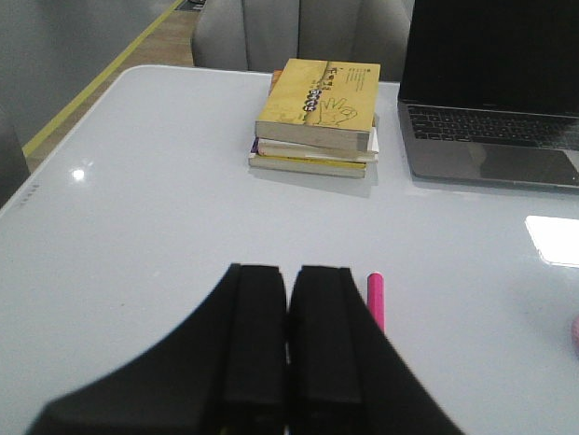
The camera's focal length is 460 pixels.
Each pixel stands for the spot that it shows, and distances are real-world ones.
Question: Could you work out the distance between pixel (x=38, y=223) and pixel (x=538, y=215)? Reply in plain English.
Answer: Between pixel (x=38, y=223) and pixel (x=538, y=215), the distance is 575 mm.

Question: From the camera's point of view, how much farther is pixel (x=91, y=161) than pixel (x=78, y=287)? Reply in plain English.
Answer: The distance from the camera to pixel (x=91, y=161) exceeds that to pixel (x=78, y=287) by 154 mm.

Question: Determine whether pixel (x=38, y=223) or pixel (x=100, y=134) is closer to the camera. Reply in plain English.
Answer: Between pixel (x=38, y=223) and pixel (x=100, y=134), the lens is nearest to pixel (x=38, y=223).

Question: How far back from the lens is pixel (x=538, y=215)? Reply in plain English.
Answer: Seen from the camera, pixel (x=538, y=215) lies at a depth of 553 mm.

Question: Would you say pixel (x=438, y=292) is behind pixel (x=442, y=175), depth-wise, from the camera's view?
Answer: No.

Question: Please give distance of pixel (x=100, y=134) from pixel (x=442, y=175). Reply in plain English.
Answer: Between pixel (x=100, y=134) and pixel (x=442, y=175), the distance is 474 mm.

